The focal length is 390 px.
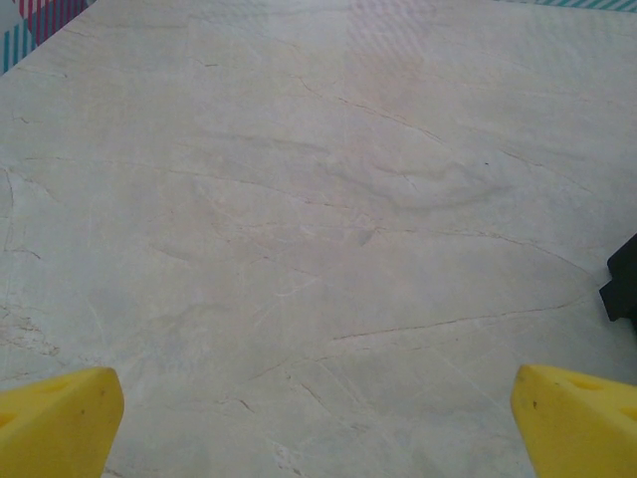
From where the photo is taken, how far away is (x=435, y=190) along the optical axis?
0.201m

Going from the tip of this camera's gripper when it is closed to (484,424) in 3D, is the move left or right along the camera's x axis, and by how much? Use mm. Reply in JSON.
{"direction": "right", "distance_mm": 58}

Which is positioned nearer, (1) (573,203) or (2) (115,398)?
(2) (115,398)

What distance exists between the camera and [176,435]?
0.429 ft

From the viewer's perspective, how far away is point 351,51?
286mm

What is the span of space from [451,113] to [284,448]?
209mm

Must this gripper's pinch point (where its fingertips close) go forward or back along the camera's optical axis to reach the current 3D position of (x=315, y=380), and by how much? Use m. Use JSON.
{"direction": "forward", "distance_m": 0.050}

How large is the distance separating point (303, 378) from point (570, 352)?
0.341 feet

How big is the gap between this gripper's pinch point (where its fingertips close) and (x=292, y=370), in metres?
0.054

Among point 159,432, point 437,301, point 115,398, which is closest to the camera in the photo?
point 115,398

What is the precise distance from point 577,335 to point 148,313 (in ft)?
0.565

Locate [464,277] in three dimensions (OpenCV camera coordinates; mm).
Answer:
(66, 16, 170)

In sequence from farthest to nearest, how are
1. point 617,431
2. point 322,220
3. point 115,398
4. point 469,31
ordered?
point 469,31, point 322,220, point 115,398, point 617,431

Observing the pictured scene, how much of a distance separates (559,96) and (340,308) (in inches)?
8.49

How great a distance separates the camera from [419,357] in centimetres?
14.8

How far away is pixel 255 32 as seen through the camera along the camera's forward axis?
0.303m

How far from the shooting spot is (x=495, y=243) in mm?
181

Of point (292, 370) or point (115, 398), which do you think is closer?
point (115, 398)

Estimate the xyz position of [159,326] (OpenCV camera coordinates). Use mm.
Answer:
(-61, 34, 155)

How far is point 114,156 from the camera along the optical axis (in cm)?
21.4

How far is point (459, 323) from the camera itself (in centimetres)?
15.6

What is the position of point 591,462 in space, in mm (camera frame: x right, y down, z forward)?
(50, 39, 69)

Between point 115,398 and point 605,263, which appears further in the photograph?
point 605,263

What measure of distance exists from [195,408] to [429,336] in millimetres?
91

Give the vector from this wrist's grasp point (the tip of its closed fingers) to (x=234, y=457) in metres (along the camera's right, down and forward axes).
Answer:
(-0.026, 0.036, 0.034)

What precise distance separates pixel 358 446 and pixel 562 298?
106 millimetres

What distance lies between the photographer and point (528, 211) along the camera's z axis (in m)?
0.193
